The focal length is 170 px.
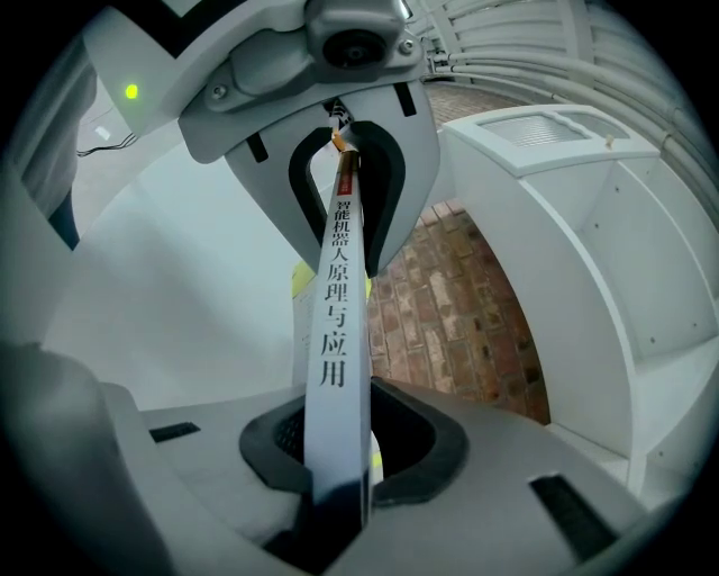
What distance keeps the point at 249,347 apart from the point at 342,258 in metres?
0.310

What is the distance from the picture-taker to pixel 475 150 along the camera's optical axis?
0.805ft

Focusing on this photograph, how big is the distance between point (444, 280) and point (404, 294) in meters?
0.135

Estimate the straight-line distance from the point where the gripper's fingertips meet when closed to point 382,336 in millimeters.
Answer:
448

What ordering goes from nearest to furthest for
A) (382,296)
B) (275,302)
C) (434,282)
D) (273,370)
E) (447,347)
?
(273,370)
(275,302)
(447,347)
(434,282)
(382,296)

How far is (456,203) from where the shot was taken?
57.7 centimetres

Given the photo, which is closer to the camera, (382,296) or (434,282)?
(434,282)

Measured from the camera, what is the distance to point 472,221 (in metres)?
0.515

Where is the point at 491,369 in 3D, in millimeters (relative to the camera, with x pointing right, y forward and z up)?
(331, 340, -197)

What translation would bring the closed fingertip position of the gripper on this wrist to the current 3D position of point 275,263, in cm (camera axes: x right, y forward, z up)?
(-20.0, 28.1, 12.0)

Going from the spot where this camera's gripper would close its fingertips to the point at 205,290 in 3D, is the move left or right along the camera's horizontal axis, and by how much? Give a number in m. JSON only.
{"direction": "left", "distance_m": 0.257}

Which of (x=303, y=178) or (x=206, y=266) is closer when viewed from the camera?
(x=303, y=178)

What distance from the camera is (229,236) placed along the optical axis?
0.294m

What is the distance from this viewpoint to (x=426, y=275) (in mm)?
540

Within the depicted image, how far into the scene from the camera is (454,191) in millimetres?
489

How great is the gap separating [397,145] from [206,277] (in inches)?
13.29

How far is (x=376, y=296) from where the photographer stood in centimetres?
60.9

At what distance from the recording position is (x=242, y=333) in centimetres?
27.8

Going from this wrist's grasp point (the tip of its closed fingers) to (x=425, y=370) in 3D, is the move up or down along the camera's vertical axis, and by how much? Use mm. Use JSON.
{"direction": "down", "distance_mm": 169}

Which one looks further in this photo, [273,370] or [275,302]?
[275,302]

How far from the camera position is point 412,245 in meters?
0.612

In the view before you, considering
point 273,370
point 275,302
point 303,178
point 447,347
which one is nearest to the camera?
point 303,178

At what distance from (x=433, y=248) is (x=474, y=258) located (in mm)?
147

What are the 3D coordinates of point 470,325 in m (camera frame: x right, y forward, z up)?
(0.302, 0.411, -0.095)

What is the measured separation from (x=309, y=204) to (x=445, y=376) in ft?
1.606

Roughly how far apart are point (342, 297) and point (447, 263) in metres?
0.532

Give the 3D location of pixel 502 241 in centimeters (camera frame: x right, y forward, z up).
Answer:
(32.8, 31.2, 11.4)
